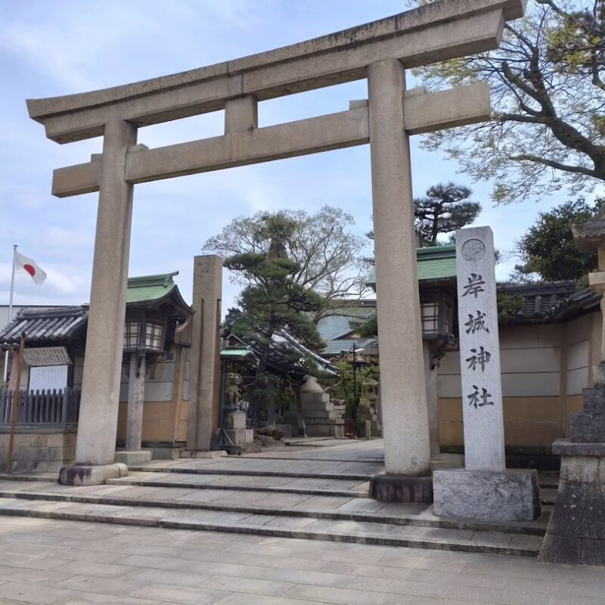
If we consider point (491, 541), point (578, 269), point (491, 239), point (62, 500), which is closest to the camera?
point (491, 541)

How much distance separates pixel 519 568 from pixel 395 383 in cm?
305

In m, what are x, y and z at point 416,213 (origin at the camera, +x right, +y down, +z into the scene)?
(5.52, -4.31, 27.34)

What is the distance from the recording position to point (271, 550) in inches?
241

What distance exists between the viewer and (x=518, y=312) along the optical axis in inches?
408

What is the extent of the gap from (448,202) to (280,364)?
39.5 ft

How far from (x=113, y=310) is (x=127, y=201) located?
208 cm

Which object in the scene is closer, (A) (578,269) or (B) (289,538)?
(B) (289,538)

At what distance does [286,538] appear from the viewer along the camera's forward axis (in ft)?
21.7

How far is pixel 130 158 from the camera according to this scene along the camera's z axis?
10594 millimetres

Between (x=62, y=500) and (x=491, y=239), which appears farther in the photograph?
(x=62, y=500)

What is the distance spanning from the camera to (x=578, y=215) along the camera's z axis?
16969 mm

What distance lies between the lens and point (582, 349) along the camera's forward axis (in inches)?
380

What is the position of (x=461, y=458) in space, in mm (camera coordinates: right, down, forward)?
(2952, 2896, 10461)

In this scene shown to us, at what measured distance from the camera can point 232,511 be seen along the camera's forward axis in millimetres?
7652

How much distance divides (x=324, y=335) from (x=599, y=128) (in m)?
27.8

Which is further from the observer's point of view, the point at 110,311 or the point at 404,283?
the point at 110,311

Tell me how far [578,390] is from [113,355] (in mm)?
8204

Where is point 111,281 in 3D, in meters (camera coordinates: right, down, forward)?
(-3.48, -0.38, 10.28)

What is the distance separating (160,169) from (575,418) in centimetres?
788

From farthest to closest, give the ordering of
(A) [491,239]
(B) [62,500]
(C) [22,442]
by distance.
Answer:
(C) [22,442] > (B) [62,500] > (A) [491,239]

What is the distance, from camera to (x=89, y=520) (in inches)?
305

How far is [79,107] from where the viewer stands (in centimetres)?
1096
